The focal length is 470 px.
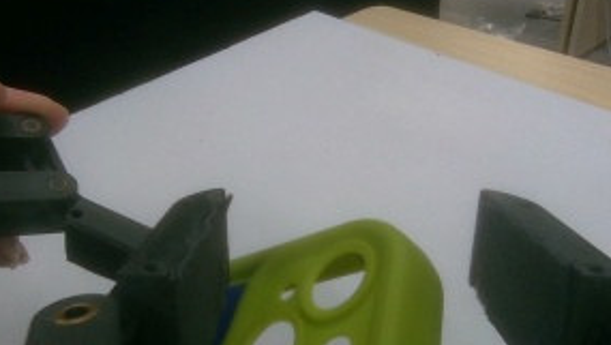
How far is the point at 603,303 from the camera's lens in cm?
6.5

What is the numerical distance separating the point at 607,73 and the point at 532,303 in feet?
1.353

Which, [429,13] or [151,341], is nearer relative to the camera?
[151,341]

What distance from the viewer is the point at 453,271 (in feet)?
0.797

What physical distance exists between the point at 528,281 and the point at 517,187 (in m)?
0.230

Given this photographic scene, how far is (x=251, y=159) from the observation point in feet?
1.151

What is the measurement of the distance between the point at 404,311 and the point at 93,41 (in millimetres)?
895

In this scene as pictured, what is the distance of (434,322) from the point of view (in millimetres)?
74

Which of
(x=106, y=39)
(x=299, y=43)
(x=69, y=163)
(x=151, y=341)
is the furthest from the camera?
(x=106, y=39)

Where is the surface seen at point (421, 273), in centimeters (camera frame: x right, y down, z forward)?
(2.0, 1.7, 7.9)

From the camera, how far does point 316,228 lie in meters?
0.284

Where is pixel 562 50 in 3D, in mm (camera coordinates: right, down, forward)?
(908, -430, 1642)

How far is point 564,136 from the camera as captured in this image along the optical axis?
315mm

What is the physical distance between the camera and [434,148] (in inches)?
12.85

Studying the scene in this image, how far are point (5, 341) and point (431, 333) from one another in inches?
10.48

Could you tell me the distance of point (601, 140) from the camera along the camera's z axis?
0.306m

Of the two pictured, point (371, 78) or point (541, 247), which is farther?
point (371, 78)

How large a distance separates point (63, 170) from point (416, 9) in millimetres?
1405

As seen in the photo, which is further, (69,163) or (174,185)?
(69,163)

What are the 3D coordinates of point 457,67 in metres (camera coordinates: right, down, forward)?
(0.133, -0.092, 0.409)

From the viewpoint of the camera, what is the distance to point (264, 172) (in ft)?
1.103

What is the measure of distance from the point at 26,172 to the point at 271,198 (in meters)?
0.191

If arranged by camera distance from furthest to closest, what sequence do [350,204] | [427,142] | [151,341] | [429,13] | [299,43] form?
[429,13], [299,43], [427,142], [350,204], [151,341]
